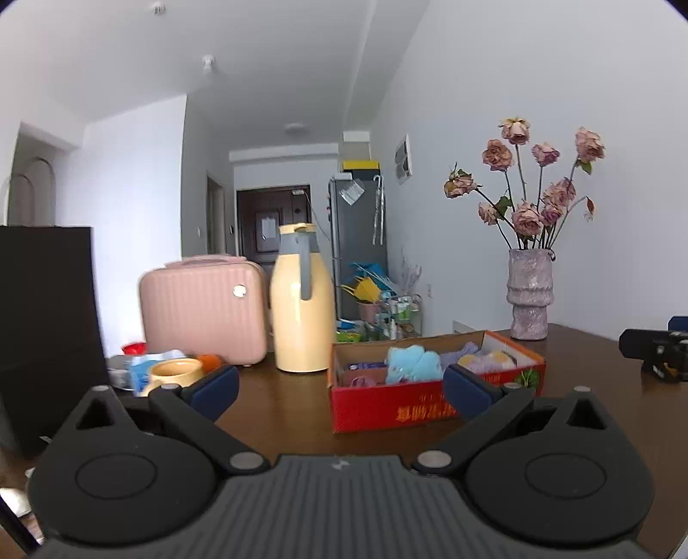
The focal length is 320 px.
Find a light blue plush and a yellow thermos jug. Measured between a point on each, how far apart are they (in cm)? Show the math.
Light blue plush: pixel (412, 365), depth ≈ 48.1 cm
Yellow thermos jug: pixel (303, 301), depth ≈ 64.4 cm
Difference across the image ≈ 20.8 cm
Depth difference = 64.4 - 48.1 = 16.3 cm
Distance = √(difference across the image² + depth difference²) = √(20.8² + 16.3²) = 26.4 cm
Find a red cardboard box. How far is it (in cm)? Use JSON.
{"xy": [434, 404], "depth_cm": 41.5}
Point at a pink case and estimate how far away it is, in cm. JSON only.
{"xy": [201, 310], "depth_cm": 66.2}
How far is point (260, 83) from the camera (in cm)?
256.1
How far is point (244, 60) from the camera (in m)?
2.131
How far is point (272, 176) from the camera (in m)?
4.804
